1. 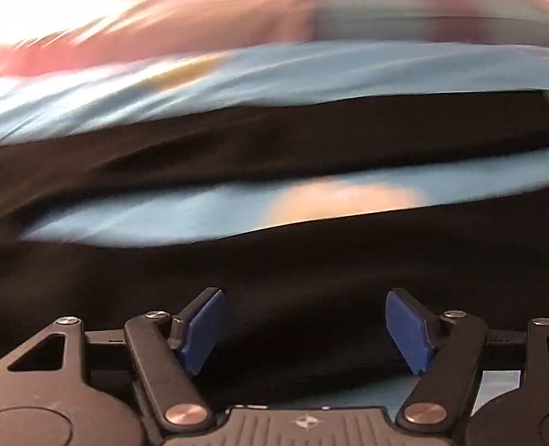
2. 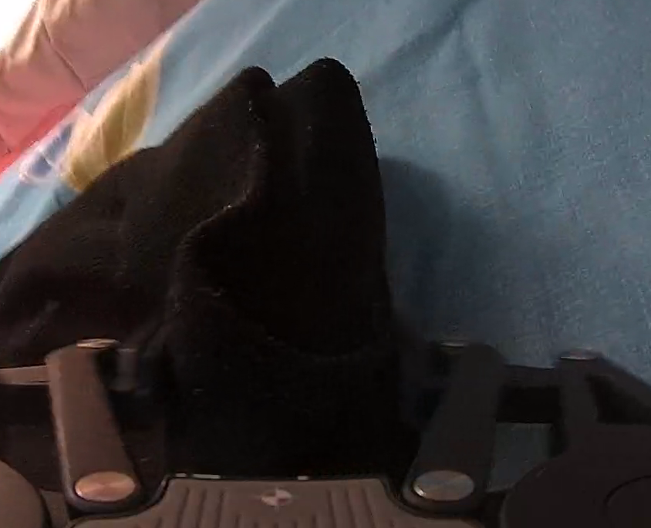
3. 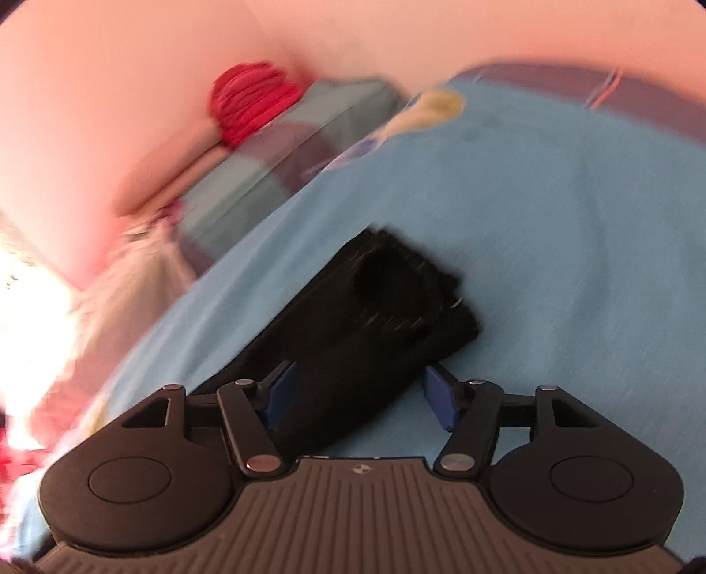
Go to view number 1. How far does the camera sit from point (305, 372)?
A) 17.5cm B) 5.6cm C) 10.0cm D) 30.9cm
A) 17.5cm
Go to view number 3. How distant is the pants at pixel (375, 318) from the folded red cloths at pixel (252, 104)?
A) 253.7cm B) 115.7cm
B) 115.7cm
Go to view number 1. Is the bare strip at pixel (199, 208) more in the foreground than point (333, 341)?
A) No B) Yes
A) No
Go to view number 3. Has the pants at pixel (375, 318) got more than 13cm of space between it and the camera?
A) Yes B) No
A) Yes
